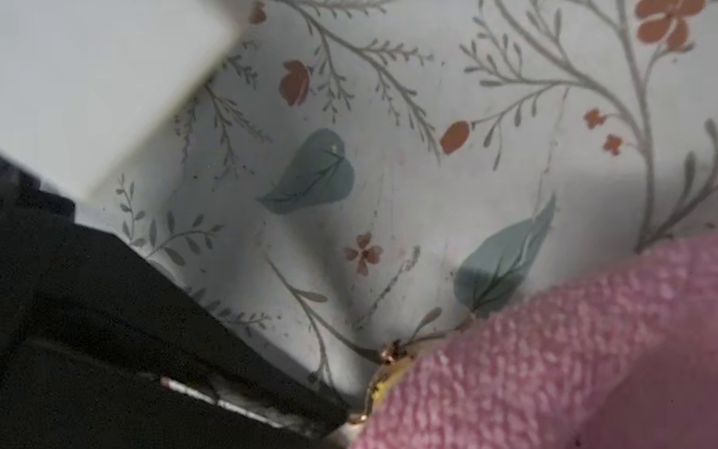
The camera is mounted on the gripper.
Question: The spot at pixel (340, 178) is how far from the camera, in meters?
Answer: about 0.146 meters

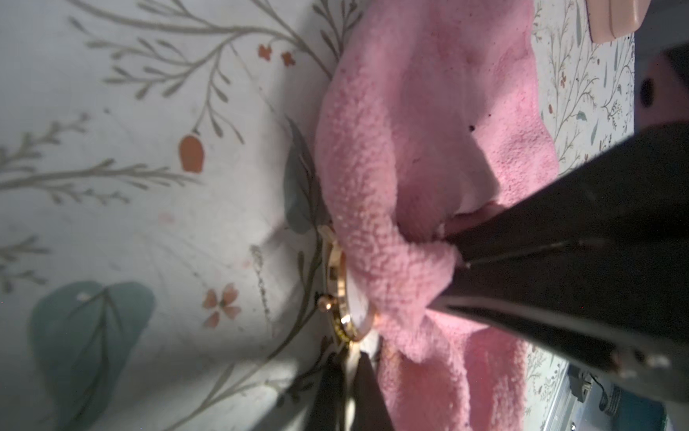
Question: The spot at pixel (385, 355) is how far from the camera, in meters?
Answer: about 0.105 meters

